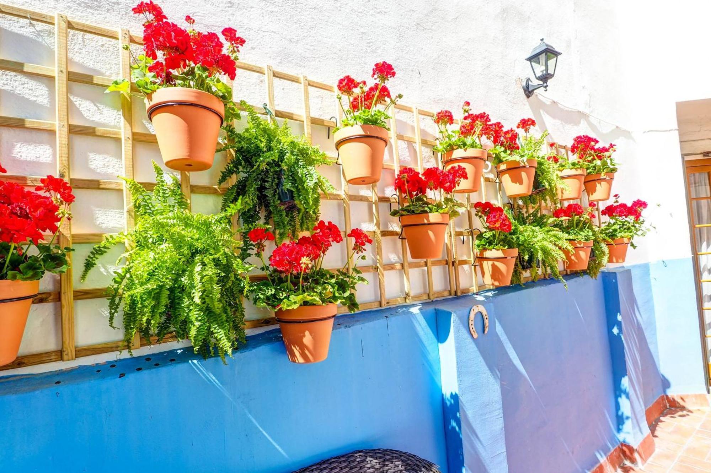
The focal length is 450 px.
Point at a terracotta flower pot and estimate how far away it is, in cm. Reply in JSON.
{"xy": [185, 126], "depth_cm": 112.1}
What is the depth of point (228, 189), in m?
1.304
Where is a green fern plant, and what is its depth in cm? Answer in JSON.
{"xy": [176, 272], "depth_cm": 108.3}
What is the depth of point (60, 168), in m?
1.117
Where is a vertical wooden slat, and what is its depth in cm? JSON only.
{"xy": [66, 175], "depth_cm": 111.9}
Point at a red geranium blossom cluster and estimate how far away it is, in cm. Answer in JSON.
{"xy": [307, 247], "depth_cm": 119.4}
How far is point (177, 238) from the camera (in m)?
1.097
